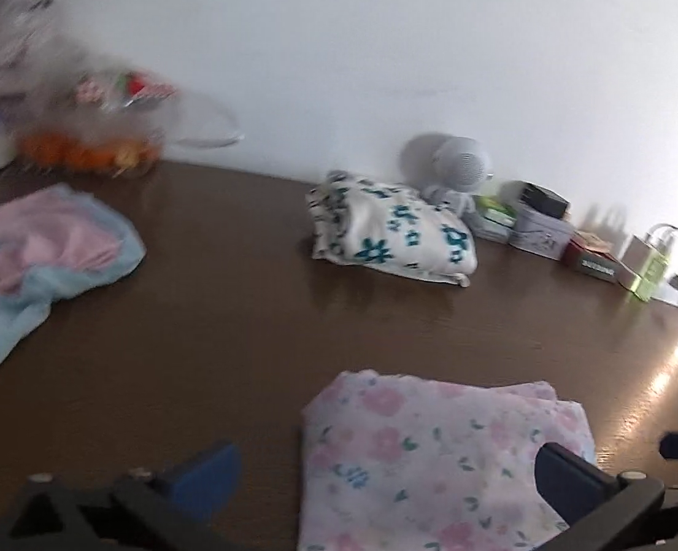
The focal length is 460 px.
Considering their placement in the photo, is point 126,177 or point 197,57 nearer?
point 126,177

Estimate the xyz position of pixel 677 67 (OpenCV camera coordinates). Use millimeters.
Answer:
(593, -411, 601)

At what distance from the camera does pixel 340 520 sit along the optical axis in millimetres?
180

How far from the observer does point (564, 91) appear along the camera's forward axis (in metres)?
0.632

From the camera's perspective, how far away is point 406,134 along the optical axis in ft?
2.161

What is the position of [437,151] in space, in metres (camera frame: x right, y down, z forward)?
(0.139, -0.183, 0.636)

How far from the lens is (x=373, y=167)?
0.678 meters

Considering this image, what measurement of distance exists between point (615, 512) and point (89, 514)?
102 millimetres

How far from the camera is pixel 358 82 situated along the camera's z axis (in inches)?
24.37

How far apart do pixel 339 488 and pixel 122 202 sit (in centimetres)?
39.9

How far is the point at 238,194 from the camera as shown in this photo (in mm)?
549

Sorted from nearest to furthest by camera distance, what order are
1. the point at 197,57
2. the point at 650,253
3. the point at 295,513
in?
the point at 295,513 < the point at 197,57 < the point at 650,253

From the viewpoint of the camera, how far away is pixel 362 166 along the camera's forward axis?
678 millimetres

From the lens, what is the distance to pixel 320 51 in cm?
59.5

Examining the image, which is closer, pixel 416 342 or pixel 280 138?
pixel 416 342

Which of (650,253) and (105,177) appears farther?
(650,253)

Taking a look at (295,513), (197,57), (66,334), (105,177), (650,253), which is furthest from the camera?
(650,253)

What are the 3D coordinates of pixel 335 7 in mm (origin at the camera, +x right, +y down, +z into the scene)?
(-14, -382, 566)

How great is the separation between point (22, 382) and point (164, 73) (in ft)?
1.698

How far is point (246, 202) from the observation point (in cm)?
53.2

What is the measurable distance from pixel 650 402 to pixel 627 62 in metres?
0.584

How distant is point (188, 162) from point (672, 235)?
782 mm

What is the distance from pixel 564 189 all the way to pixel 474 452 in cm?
64.7
